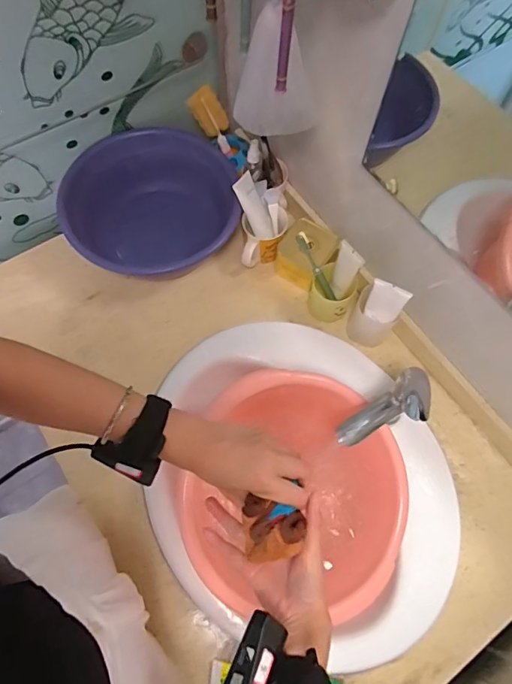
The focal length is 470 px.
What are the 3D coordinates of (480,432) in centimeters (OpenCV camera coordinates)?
(38.2, 15.4, 79.6)

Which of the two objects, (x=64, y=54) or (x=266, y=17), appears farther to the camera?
(x=64, y=54)

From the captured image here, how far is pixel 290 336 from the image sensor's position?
821mm

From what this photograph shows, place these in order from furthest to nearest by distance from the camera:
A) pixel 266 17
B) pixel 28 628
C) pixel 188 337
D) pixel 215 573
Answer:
1. pixel 188 337
2. pixel 215 573
3. pixel 266 17
4. pixel 28 628

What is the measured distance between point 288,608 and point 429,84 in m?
0.88

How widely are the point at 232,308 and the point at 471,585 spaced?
1.924 ft

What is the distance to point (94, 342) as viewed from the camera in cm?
82.3

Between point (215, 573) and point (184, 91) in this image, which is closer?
point (215, 573)

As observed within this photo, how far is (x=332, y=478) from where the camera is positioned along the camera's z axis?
0.78m

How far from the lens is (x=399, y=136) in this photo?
900 mm

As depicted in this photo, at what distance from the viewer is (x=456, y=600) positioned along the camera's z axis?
0.69 meters

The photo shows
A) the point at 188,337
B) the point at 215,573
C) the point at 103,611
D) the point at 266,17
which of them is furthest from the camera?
the point at 188,337

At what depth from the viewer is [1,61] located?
2.229 feet

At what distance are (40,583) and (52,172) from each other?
711mm

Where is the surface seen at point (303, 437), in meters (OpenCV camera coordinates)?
(0.080, 0.160, 0.785)

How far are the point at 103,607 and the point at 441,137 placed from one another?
1.05 m

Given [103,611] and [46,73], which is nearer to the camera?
[103,611]

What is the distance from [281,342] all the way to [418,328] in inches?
9.10

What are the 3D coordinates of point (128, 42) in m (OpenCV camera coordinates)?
(-0.208, -0.486, 0.758)

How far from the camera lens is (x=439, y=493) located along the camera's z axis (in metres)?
0.75

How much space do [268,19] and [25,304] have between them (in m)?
0.63

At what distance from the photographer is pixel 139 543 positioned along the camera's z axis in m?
0.72

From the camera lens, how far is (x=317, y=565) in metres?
0.46
